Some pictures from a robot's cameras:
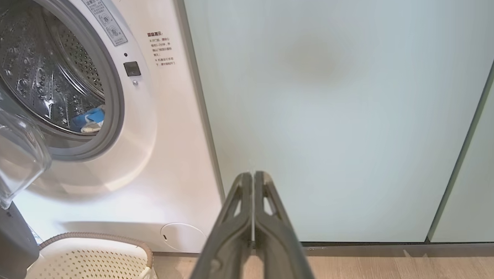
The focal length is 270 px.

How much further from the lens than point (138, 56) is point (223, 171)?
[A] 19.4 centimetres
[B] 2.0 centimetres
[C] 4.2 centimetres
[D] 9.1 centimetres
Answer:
D
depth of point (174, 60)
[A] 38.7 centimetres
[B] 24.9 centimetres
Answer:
A
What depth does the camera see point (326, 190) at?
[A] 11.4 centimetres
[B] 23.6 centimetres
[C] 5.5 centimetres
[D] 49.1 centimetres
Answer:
D
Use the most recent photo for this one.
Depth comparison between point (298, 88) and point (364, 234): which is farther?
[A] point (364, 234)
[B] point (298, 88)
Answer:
A
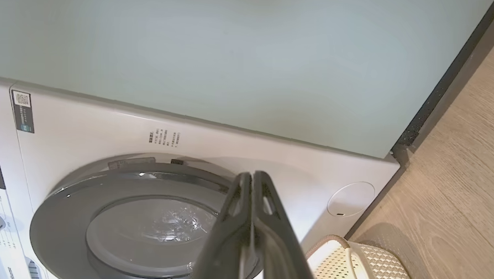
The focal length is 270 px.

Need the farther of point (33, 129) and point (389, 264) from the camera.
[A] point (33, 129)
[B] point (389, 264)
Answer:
B
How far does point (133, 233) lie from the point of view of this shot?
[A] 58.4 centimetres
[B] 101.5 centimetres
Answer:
A
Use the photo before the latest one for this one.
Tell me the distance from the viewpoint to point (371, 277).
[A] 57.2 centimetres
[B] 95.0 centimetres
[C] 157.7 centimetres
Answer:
A
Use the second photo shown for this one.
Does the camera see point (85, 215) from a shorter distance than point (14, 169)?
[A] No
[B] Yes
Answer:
A
